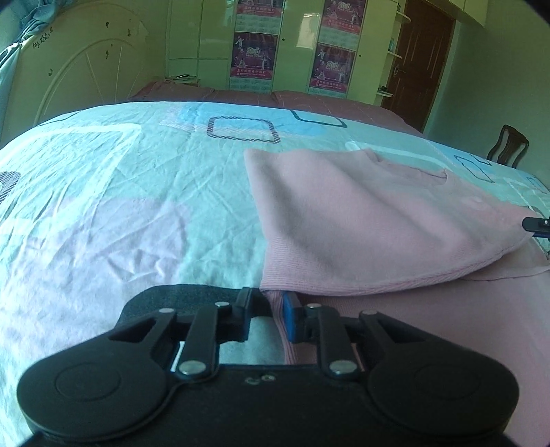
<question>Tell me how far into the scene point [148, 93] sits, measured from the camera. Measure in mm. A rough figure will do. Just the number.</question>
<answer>1300</answer>
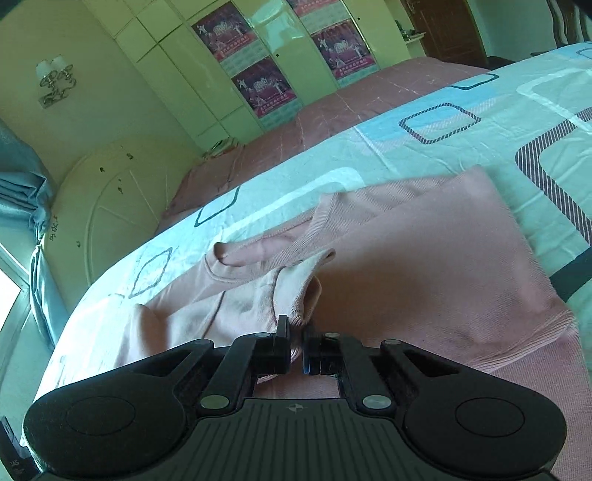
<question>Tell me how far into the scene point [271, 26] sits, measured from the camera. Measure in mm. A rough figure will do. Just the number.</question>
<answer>1619</answer>
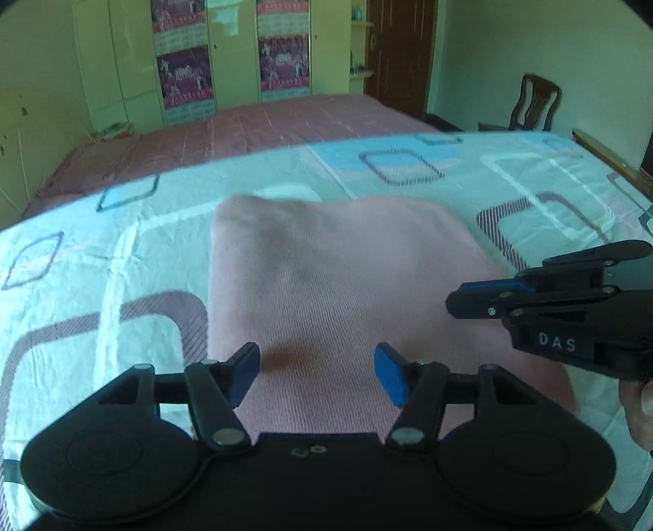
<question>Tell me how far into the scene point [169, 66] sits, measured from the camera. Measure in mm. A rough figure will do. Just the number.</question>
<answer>1583</answer>
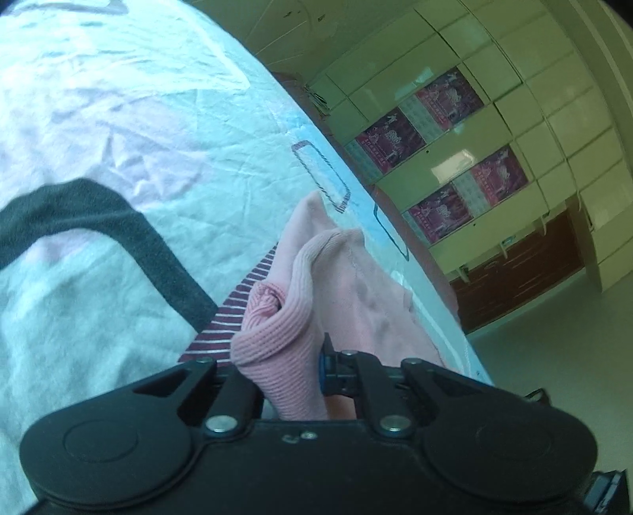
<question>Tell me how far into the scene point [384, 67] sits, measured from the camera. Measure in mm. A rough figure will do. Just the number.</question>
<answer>1855</answer>
